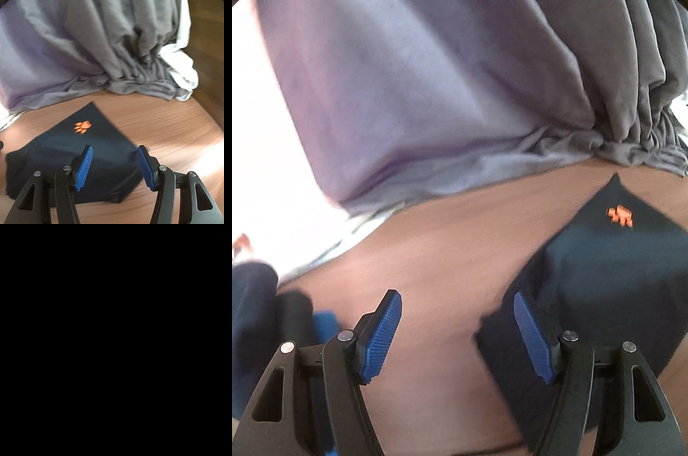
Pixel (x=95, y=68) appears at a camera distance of 331 millimetres.
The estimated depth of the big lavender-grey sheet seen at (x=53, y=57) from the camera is 281 millimetres.
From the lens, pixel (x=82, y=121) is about 273 millimetres away.
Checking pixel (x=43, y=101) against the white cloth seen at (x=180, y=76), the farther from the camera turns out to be pixel (x=43, y=101).
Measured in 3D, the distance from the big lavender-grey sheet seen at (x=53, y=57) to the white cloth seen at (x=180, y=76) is 421 millimetres.
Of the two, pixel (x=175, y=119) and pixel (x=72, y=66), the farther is pixel (x=72, y=66).
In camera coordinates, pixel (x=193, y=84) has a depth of 258 millimetres.
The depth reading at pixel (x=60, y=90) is 374 millimetres.
